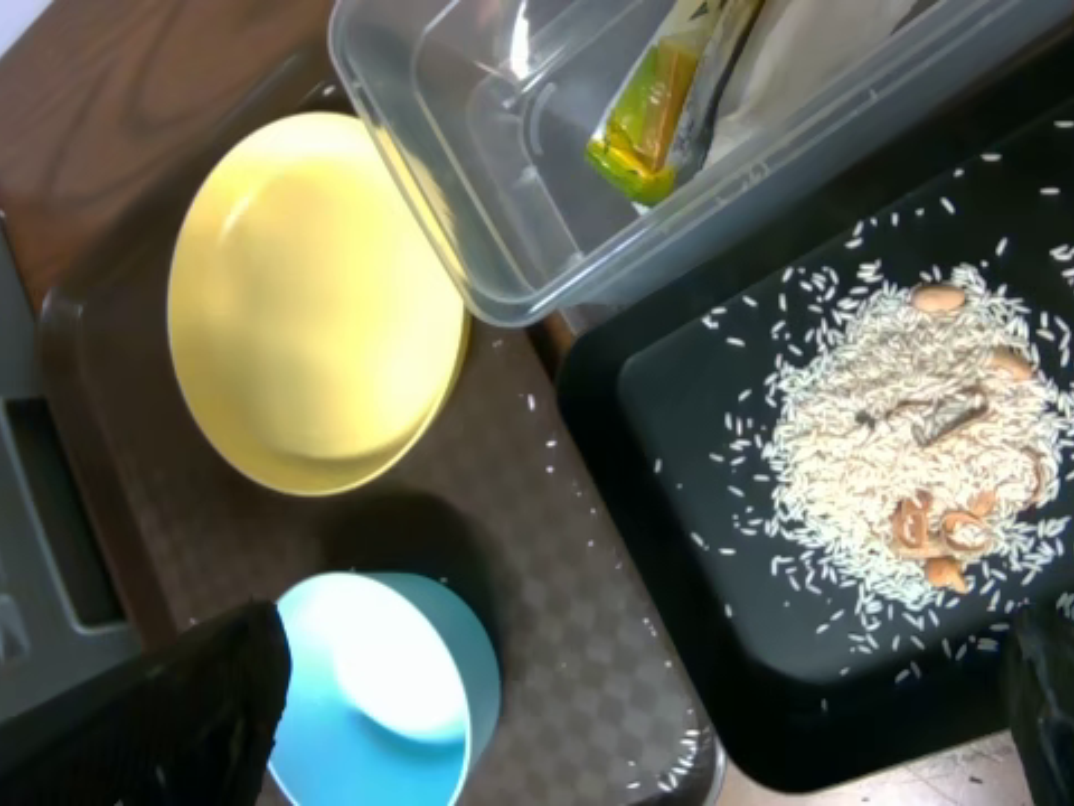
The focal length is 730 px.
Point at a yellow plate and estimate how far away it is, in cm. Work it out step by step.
Position in the image: (316, 305)
Opposite edges: (220, 167), (388, 466)
Size in pixels = sqrt((388 - 220)**2 + (466 - 167)**2) = 343 px
Real size ~ 18.0 cm
Depth = focal length * real size / size in pixels = 730 * 18.0 / 343 = 38.3 cm
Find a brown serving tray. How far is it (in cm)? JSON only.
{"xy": [479, 516], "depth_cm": 34.2}
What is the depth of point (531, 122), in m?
0.321
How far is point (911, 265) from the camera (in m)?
0.271
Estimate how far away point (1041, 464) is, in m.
0.257
